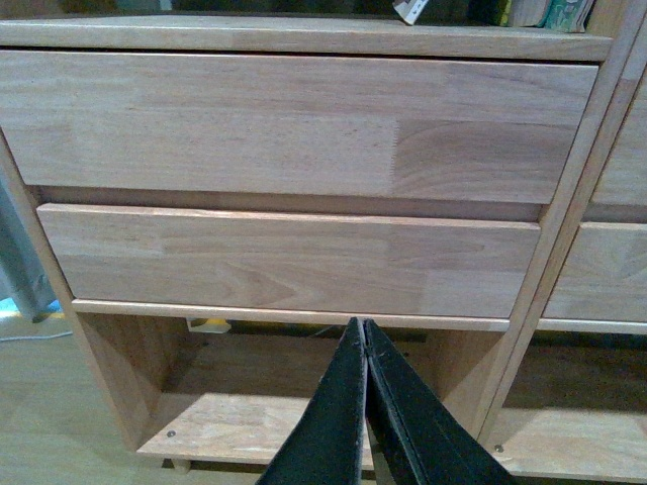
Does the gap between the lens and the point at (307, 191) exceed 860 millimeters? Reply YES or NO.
NO
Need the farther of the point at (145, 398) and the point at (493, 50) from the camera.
the point at (145, 398)
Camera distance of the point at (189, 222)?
442 millimeters
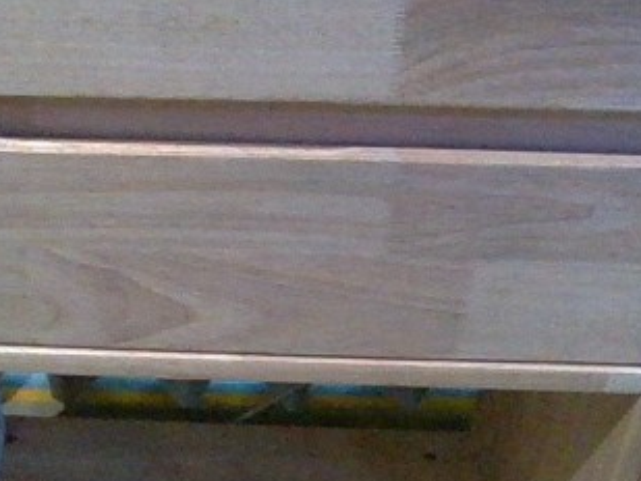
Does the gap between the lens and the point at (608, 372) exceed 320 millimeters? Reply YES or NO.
YES
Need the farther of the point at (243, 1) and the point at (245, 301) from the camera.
the point at (245, 301)
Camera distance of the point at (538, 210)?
439 millimeters
